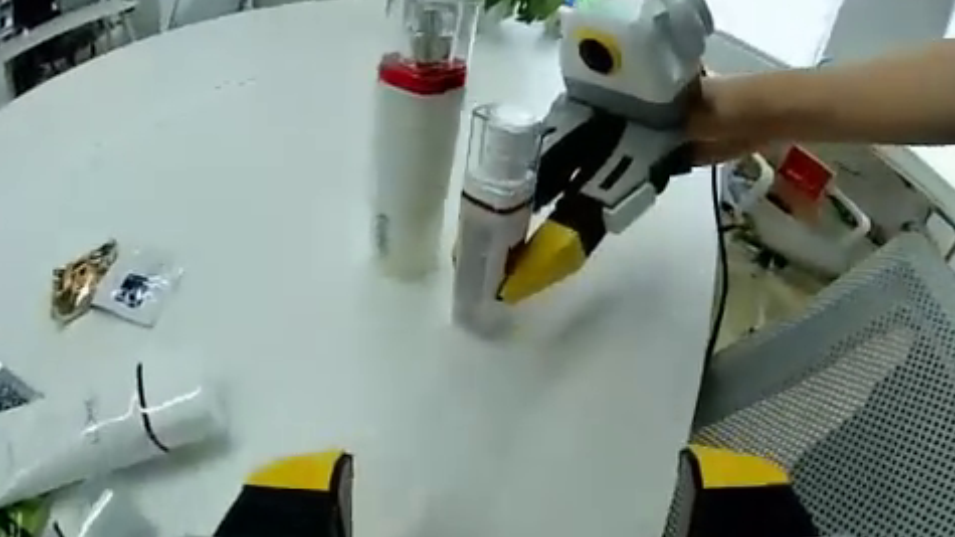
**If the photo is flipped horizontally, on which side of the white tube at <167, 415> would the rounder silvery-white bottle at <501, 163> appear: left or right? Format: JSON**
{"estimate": "left"}

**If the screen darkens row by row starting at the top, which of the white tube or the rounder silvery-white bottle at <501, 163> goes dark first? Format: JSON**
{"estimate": "the rounder silvery-white bottle"}

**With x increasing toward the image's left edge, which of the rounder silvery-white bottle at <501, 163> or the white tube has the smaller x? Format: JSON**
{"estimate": "the rounder silvery-white bottle"}

